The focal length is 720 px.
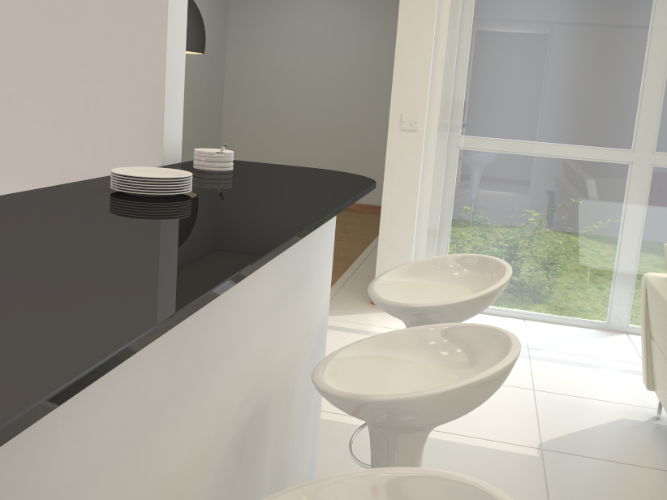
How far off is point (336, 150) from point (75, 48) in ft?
23.1

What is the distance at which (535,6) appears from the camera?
4.82 m

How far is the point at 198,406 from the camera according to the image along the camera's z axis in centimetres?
135

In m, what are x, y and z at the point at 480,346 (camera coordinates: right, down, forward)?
(0.34, 0.22, 1.68)

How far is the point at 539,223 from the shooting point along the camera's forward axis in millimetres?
5094

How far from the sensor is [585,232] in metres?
5.04

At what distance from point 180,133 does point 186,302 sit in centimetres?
173

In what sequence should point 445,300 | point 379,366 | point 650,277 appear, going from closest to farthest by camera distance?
1. point 379,366
2. point 445,300
3. point 650,277

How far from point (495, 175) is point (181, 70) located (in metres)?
3.07

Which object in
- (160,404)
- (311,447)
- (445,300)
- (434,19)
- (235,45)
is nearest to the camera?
(160,404)

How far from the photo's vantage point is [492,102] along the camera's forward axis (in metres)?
5.00

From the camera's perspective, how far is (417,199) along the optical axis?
5090 millimetres

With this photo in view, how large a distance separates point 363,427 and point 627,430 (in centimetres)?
172

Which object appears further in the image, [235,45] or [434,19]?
[235,45]

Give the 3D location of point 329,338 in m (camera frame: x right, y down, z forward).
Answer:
(-0.03, 0.55, 4.50)

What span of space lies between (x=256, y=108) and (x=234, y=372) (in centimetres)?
833

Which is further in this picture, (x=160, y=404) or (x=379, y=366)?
(x=379, y=366)

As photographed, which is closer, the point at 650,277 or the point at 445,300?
the point at 445,300

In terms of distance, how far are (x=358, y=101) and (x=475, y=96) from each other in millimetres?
4345

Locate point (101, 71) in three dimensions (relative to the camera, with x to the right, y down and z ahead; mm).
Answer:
(-809, -622, 2465)

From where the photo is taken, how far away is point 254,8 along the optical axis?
9286 millimetres

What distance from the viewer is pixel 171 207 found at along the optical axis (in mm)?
1686

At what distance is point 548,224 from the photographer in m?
5.08
